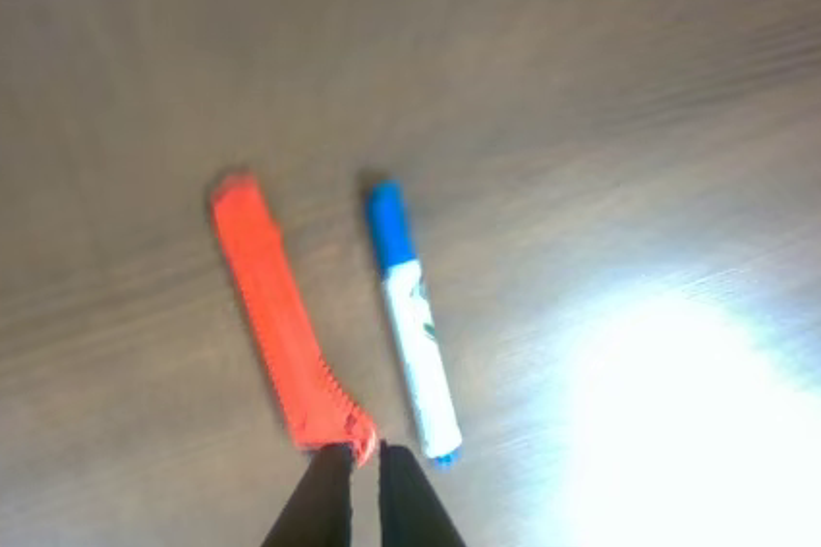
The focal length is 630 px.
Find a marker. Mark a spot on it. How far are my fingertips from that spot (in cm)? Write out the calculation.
Where the fingertips would meet: at (365, 473), depth ≈ 9.5 cm
Marker: at (404, 290), depth ≈ 28.7 cm
Ahead = object depth - fingertip depth = 28.7 - 9.5 = 19.2 cm
Right of the fingertips ≈ 1.7 cm
Down from the fingertips ≈ -1.3 cm
Distance = √(ahead² + right² + down²) = √(19.2² + 1.7² + (-1.3)²) = 19.3 cm
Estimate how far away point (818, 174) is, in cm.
30.2
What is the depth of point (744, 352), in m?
0.31
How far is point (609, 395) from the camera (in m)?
0.31
